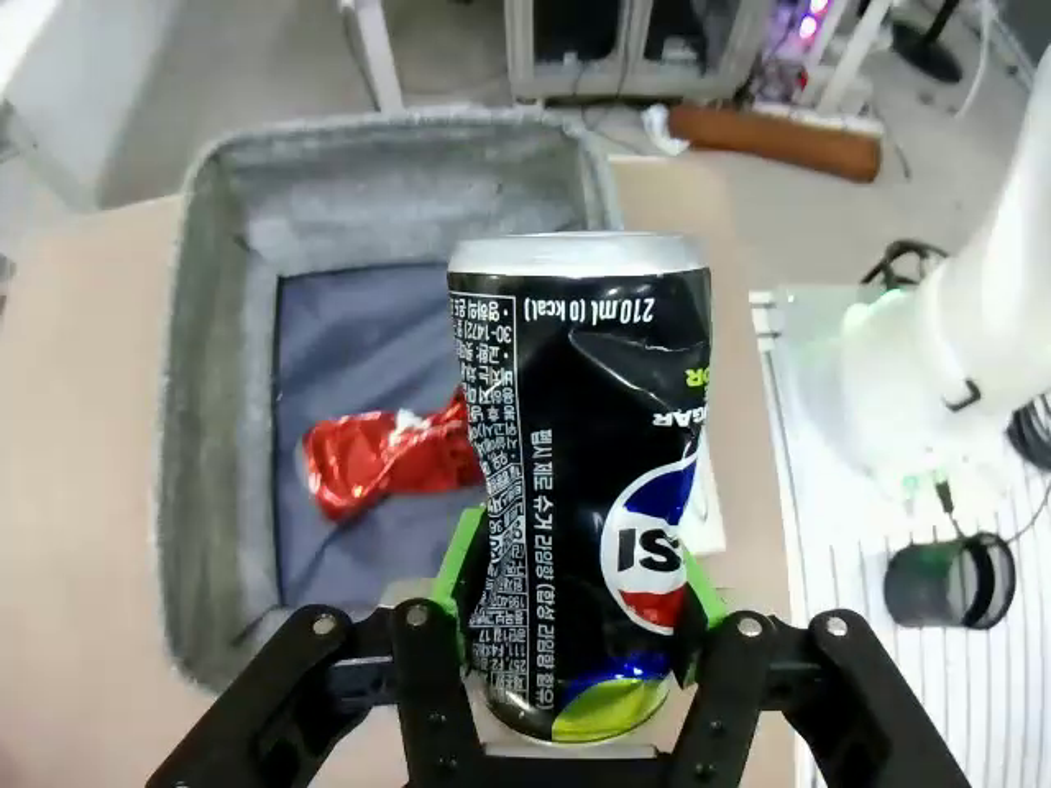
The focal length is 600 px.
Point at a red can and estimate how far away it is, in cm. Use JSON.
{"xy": [386, 458], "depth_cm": 28.6}
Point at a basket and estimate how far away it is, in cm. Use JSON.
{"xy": [214, 329], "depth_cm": 31.0}
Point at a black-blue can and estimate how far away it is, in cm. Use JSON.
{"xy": [583, 476], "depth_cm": 10.3}
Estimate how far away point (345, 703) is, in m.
0.10
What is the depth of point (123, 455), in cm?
33.2
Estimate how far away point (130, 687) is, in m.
0.29
